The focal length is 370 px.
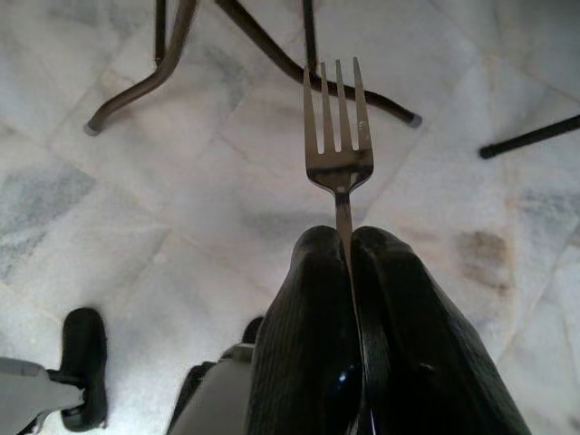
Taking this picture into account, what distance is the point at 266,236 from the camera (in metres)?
0.65

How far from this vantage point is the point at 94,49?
2.430 feet

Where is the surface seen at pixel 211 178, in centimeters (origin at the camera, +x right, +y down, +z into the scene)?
(-14.4, -6.5, 67.3)

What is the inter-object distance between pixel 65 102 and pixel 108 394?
1.797ft

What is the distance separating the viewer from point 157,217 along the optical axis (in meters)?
0.66

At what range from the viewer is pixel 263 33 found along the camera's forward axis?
0.45m

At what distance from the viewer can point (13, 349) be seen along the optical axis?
24.56 inches

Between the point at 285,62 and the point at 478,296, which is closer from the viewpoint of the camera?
the point at 285,62

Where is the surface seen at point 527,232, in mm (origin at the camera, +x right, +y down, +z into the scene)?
(425, 32, 651)

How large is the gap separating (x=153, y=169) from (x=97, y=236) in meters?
0.16

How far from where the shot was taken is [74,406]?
1.830 feet

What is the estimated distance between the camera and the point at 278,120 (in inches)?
27.16

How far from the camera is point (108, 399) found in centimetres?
60.5

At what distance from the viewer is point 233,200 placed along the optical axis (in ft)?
2.18

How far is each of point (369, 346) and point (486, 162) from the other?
70.9 centimetres

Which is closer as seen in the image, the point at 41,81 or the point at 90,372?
the point at 90,372

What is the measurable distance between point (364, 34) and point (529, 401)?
0.72 metres

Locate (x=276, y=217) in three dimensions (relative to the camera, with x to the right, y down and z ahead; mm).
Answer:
(-24, 7, 657)

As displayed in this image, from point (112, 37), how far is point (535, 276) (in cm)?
92.6

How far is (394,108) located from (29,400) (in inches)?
26.37
